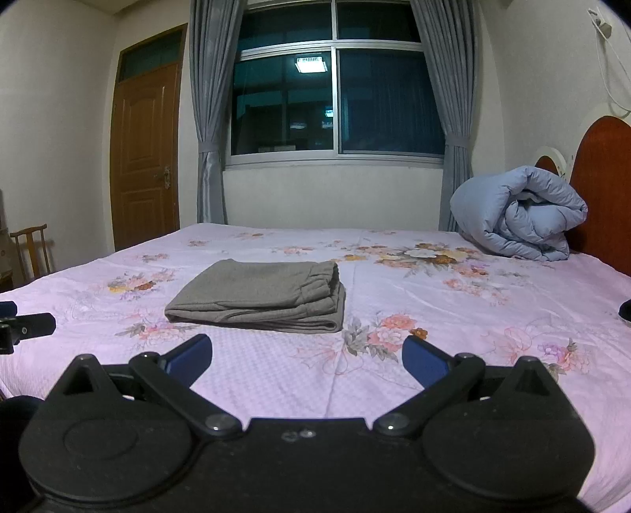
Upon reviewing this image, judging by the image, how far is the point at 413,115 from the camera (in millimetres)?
1768

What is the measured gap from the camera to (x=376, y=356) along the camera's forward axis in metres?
0.368

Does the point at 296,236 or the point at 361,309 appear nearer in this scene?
the point at 361,309

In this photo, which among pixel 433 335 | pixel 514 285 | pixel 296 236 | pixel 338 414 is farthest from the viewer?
pixel 296 236

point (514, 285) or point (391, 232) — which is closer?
point (514, 285)

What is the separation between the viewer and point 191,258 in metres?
0.924

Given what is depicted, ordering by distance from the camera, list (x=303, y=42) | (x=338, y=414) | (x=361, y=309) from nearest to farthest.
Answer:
1. (x=338, y=414)
2. (x=361, y=309)
3. (x=303, y=42)

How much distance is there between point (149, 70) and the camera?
1848mm

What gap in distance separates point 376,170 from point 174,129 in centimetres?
159.2

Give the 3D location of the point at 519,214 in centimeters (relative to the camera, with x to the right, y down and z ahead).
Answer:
(74.5, -20.3, 83.5)

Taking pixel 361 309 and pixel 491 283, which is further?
pixel 491 283

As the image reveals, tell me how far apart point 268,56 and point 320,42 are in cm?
40.8

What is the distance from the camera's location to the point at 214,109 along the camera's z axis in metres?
1.763

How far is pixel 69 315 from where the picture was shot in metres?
0.463

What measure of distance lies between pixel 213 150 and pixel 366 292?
1738 millimetres

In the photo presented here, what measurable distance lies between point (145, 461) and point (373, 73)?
2283mm

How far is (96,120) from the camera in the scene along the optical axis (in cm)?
190.6

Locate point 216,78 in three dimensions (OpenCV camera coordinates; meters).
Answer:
(-0.675, -1.378, 1.695)

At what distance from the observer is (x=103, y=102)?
1.926 m

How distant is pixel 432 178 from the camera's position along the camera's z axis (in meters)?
1.807

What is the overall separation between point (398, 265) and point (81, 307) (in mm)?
808

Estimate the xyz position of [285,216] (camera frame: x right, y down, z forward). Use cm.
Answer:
(-17.2, -37.9, 200.8)

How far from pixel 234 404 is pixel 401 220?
1.827 metres
